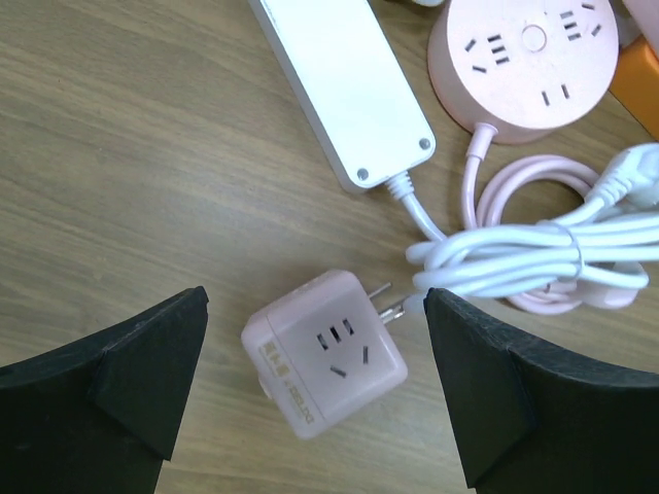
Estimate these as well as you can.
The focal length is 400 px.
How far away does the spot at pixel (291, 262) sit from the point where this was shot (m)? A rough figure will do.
Roughly 0.23 metres.
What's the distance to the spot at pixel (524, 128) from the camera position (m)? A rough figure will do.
Somewhere near 0.21 metres.
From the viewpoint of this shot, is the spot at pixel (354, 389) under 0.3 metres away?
yes
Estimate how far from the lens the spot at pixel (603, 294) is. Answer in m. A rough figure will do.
Approximately 0.21 metres.
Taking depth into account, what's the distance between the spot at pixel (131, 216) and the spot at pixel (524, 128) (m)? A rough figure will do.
Roughly 0.22 metres.
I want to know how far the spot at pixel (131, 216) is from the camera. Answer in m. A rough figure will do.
Estimated at 0.21 metres.
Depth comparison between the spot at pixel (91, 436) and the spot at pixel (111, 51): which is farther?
The spot at pixel (111, 51) is further.
